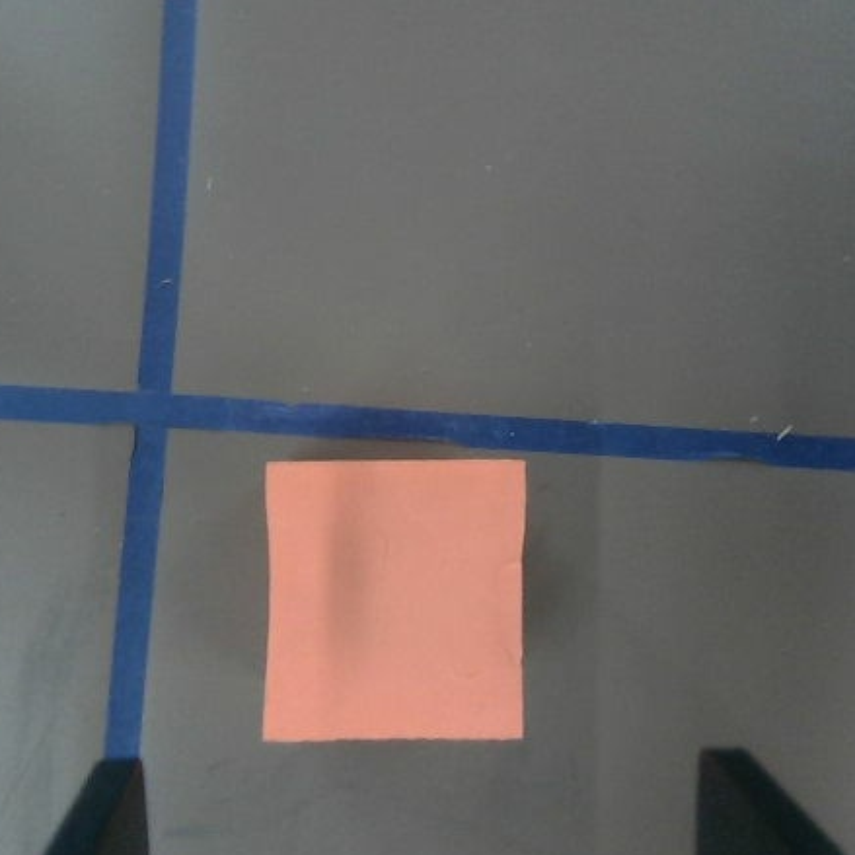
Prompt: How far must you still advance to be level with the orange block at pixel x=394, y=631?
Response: roughly 42 millimetres

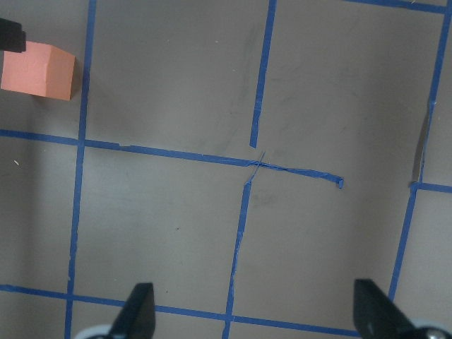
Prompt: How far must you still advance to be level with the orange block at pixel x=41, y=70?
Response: roughly 251 millimetres

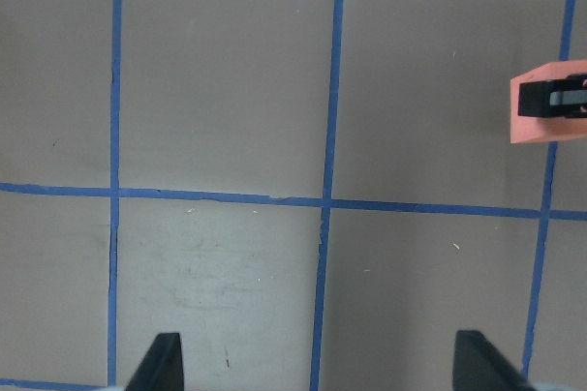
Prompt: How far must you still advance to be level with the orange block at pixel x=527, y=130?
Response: roughly 264 millimetres

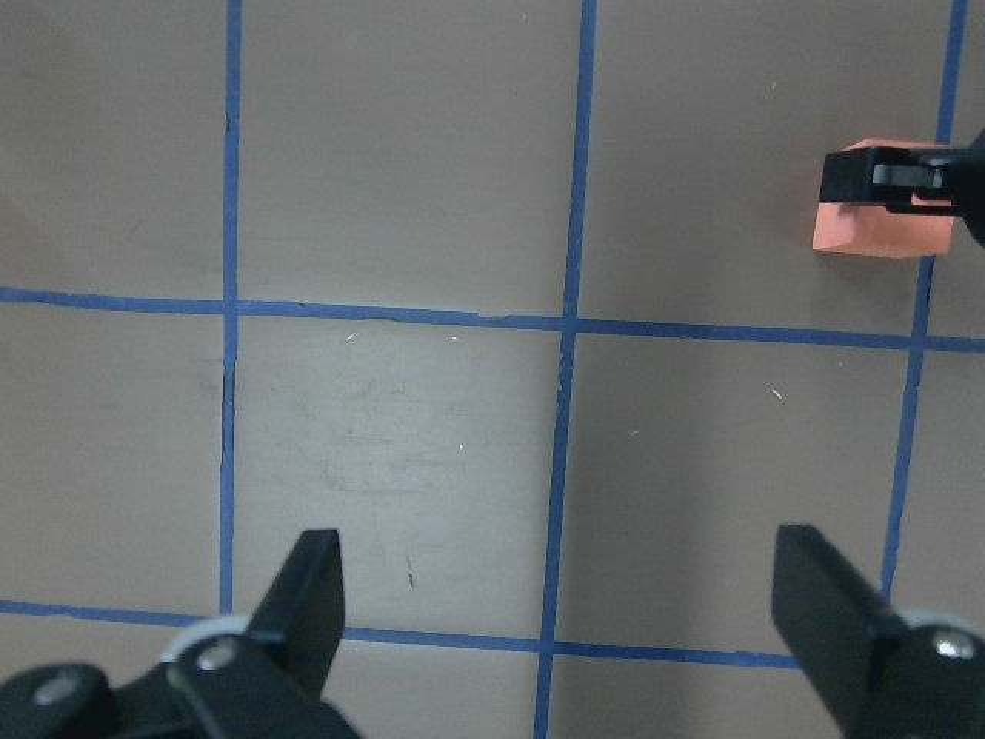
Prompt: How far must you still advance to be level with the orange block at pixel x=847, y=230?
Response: roughly 304 millimetres

